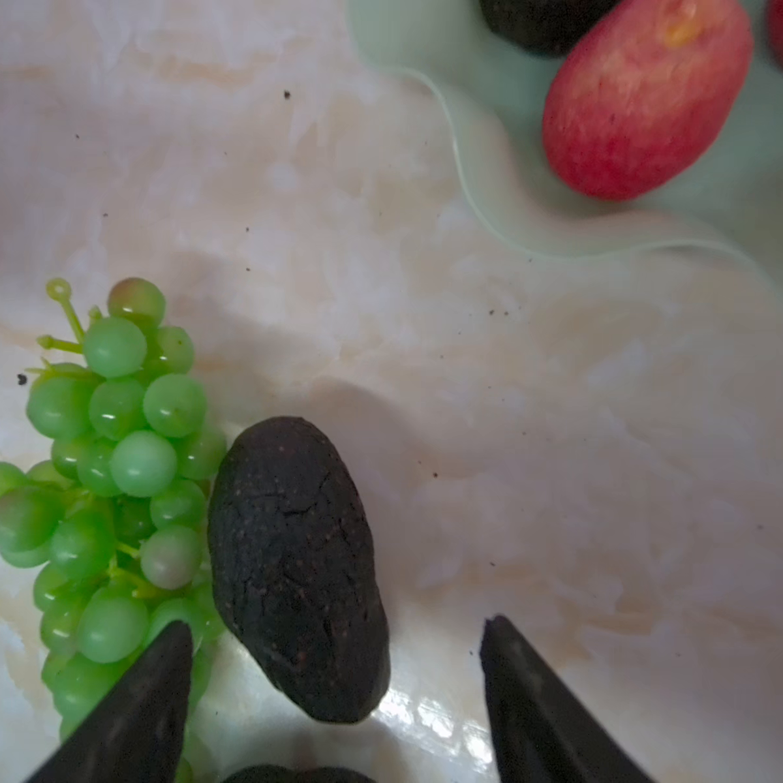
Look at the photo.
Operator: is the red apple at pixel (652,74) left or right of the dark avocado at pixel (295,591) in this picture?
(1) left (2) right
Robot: 2
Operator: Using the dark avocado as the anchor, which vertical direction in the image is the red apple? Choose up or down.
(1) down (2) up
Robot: 2
